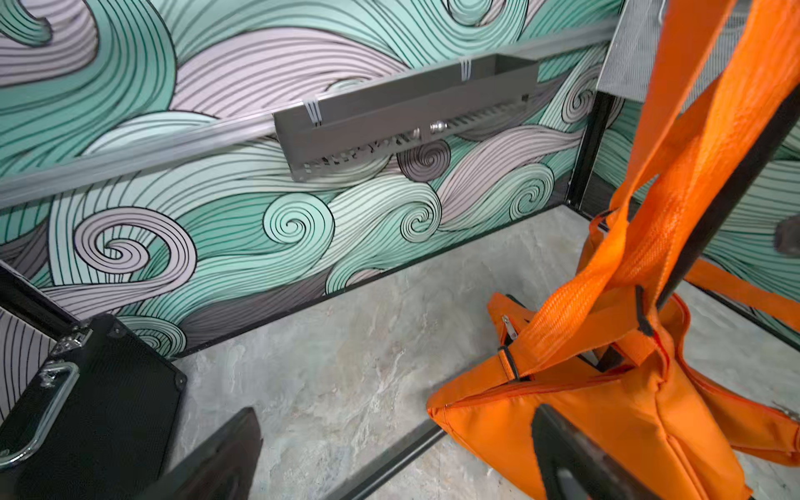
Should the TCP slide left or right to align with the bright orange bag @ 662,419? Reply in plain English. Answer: To bring the tool in line with the bright orange bag @ 662,419, nudge it right.
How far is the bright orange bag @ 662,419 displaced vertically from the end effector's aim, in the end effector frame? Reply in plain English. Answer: In the gripper's frame, the bright orange bag @ 662,419 sits relative to its pointing line, up or down, at 83 mm down.
